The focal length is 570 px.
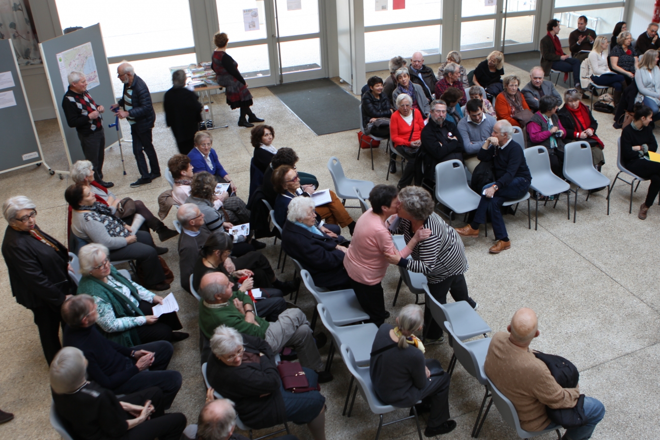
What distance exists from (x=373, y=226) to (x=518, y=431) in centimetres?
172

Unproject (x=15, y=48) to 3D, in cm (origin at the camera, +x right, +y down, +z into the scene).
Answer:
(-515, -284, 980)

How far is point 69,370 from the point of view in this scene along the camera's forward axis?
10.6 ft

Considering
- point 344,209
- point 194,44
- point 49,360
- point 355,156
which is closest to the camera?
point 49,360

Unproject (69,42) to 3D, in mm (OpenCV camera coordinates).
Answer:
(-3459, -2374, 7888)

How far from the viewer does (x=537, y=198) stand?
6.31 m

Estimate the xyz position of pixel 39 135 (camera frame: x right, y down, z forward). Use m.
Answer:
(-4.70, -1.38, 9.70)

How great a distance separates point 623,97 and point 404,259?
630cm

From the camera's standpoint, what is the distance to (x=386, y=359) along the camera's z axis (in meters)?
3.53

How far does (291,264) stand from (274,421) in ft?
8.50

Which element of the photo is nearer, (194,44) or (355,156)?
(355,156)

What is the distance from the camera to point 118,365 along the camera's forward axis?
13.0 ft

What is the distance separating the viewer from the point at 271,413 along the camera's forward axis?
3.62 meters

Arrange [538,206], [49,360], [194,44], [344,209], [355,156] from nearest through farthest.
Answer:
[49,360] < [344,209] < [538,206] < [355,156] < [194,44]

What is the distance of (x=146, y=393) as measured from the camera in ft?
12.9

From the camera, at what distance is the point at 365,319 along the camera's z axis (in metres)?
4.55

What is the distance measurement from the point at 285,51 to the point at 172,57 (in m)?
2.13

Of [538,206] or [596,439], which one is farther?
[538,206]

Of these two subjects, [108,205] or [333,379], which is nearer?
[333,379]

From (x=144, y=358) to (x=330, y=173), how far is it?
3551 mm

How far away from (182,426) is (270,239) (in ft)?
9.67

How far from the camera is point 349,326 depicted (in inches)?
175

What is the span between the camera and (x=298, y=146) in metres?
8.81
